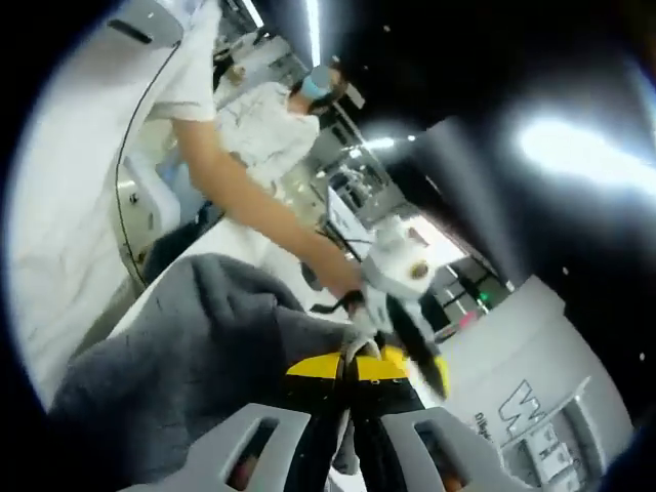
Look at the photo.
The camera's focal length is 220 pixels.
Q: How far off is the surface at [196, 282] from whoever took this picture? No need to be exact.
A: About 200 mm
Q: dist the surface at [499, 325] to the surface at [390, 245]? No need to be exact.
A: About 2765 mm
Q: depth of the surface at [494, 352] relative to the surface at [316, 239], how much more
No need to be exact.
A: About 1584 mm
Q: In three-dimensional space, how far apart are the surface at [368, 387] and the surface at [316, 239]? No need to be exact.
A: About 257 mm
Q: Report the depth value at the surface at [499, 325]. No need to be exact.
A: About 2042 mm
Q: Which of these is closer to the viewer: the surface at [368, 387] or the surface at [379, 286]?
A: The surface at [368, 387]
